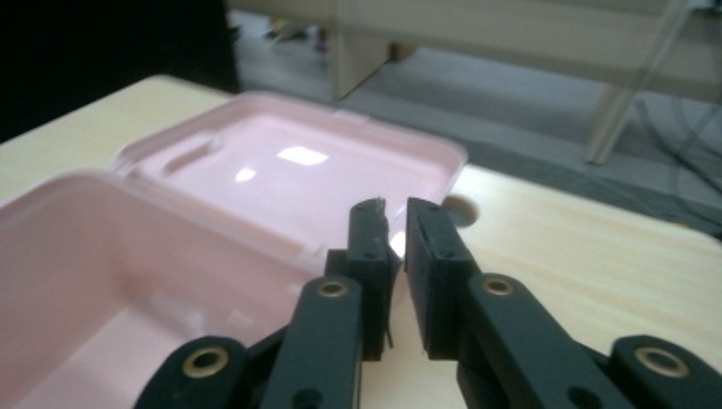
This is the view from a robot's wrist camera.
depth difference (the surface at (x=378, y=106) farther than the lid at (x=290, y=161)) (centimeters)	143.6
depth difference (the surface at (x=382, y=367) farther than the surface at (x=148, y=176)) (centimeters)	3.7
depth difference (the surface at (x=346, y=99) farther than the surface at (x=123, y=244)) (centimeters)	150.9
depth difference (the surface at (x=562, y=130) farther than the surface at (x=343, y=261)) (centimeters)	151.9
distance the lid at (x=290, y=161) to the surface at (x=346, y=99) (centimeters)	154.5
